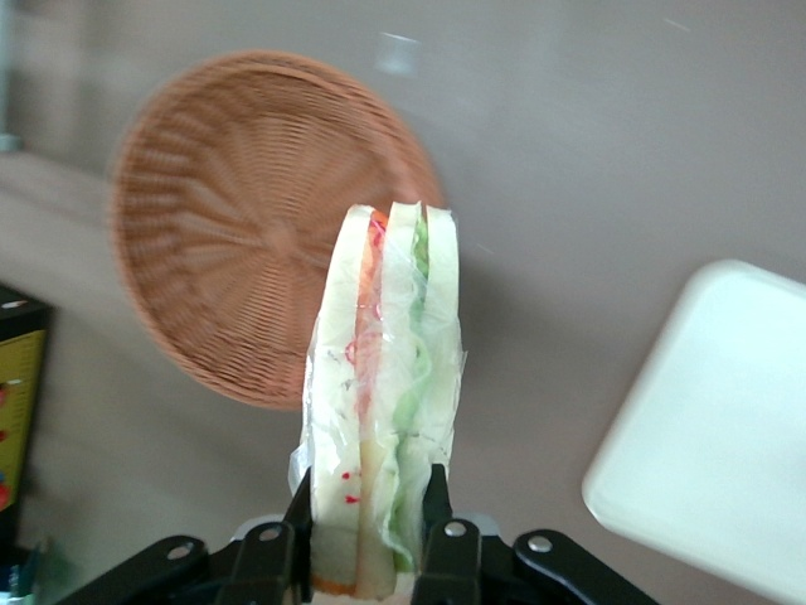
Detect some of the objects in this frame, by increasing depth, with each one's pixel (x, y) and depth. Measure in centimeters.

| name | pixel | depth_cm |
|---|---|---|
| brown wicker basket | [236, 184] | 44.0 |
| white plastic tray | [702, 464] | 44.2 |
| black and yellow box | [24, 319] | 49.0 |

